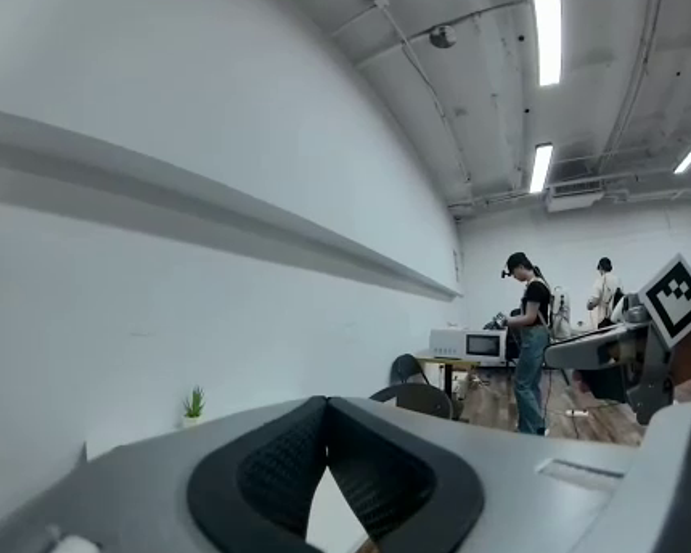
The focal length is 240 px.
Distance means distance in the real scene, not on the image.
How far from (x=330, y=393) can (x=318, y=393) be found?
0.294 ft

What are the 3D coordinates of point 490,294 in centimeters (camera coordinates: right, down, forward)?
(287.3, 35.4, 443.8)

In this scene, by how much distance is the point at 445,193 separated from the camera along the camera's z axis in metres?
3.966

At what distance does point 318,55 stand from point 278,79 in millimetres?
630

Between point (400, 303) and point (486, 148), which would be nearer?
point (400, 303)

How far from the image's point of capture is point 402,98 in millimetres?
2091

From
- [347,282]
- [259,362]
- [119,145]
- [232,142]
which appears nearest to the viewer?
[119,145]

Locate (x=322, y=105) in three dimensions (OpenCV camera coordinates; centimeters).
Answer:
(-11.5, -94.4, 117.3)

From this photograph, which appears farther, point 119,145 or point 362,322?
point 362,322

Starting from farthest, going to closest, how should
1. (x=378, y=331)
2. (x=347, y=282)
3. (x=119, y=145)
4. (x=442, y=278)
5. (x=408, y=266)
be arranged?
(x=442, y=278)
(x=408, y=266)
(x=378, y=331)
(x=347, y=282)
(x=119, y=145)

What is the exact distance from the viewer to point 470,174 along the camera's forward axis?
3.723m

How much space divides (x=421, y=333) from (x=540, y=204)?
407.6 cm

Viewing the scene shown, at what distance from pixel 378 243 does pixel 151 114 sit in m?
1.267

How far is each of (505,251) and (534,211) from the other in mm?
1056

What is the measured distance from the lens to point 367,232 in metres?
1.379

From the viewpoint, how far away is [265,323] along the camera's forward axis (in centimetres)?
91.2

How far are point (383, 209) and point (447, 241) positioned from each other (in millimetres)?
2470

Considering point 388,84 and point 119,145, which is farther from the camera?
point 388,84

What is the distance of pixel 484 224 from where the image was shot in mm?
4712

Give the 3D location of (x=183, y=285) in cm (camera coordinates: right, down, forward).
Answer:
(-50.2, 2.6, 66.3)

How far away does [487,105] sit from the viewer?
230.2cm

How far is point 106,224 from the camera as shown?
0.481 metres

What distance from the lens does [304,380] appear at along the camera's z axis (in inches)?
41.21
